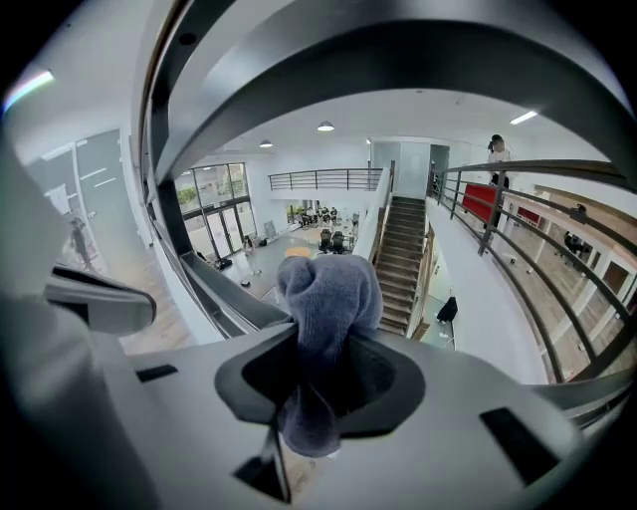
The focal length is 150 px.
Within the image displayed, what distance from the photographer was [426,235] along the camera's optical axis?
385.5cm

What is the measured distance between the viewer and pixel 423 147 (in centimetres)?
513.1

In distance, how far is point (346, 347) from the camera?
0.11m

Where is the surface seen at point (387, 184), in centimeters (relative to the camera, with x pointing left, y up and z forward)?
(-224.5, 217.4, 448.6)

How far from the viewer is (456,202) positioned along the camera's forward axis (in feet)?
6.39

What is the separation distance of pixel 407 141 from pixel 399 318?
23.628ft

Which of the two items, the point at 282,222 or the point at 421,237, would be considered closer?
the point at 421,237

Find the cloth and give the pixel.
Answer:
(329,294)

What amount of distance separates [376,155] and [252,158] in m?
6.26

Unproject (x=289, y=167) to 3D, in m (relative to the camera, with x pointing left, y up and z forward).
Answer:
(1.580, 4.293, 7.144)

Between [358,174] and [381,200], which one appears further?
[358,174]

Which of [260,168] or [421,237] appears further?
[260,168]

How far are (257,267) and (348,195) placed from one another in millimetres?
4955

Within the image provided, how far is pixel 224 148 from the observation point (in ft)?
13.32

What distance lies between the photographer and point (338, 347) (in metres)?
0.10

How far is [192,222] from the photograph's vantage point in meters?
5.34

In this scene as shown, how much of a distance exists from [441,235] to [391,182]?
3.45m

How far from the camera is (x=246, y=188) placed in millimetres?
7258
